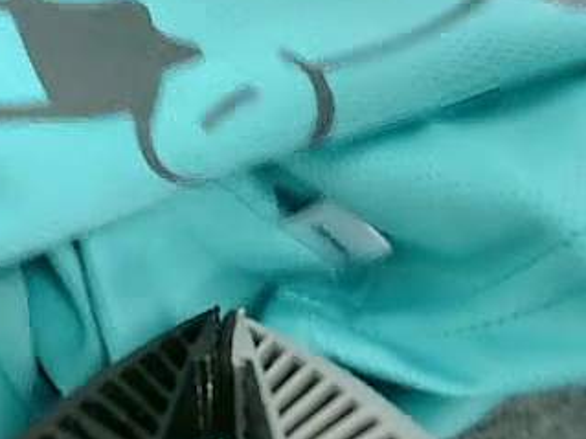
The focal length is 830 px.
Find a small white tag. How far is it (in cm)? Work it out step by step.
Position in the image: (331, 228)
Opposite edges: (301, 209), (380, 260)
Size in the image = √((380 − 301)² + (260 − 209)²) = 94 px
Physical size ≈ 1.5 cm
Distance = focal length × physical size / size in the image = 830 × 1.5 / 94 = 13.2 cm
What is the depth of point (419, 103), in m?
0.126
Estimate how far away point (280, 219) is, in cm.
13.8
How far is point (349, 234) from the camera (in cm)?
13.7
